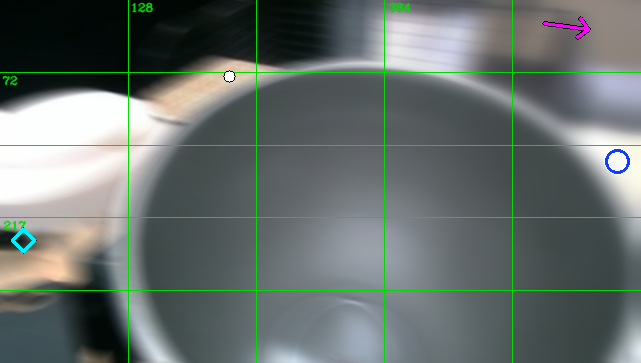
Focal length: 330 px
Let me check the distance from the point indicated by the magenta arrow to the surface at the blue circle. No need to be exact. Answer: 51 in
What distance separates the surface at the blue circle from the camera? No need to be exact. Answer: 15 in
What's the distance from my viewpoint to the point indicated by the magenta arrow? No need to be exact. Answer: 50 in
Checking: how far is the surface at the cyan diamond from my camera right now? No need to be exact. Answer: 12 in
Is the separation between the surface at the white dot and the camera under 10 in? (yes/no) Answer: no
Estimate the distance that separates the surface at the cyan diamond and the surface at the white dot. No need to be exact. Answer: 17 in
